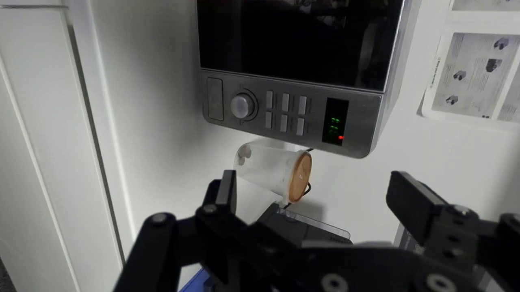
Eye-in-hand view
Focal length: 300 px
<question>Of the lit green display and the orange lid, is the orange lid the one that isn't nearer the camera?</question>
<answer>yes</answer>
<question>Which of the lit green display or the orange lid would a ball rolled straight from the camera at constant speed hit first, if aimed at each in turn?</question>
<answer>the lit green display</answer>
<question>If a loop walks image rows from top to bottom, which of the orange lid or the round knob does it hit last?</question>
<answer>the orange lid</answer>
